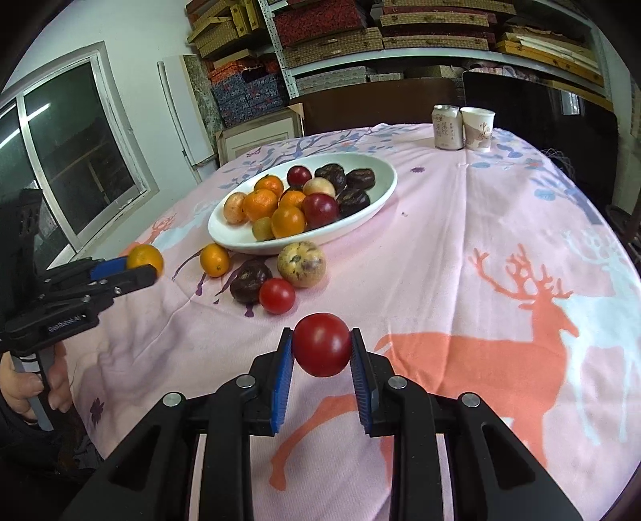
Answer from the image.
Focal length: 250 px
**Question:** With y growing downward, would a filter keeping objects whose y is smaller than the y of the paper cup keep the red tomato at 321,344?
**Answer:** no

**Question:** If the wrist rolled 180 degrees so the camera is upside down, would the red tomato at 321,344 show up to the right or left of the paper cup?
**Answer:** right

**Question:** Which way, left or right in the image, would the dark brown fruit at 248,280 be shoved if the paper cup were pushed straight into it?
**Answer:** left

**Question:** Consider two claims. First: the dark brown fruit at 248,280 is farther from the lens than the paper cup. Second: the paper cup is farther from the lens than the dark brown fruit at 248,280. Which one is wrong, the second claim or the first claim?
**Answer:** the first claim

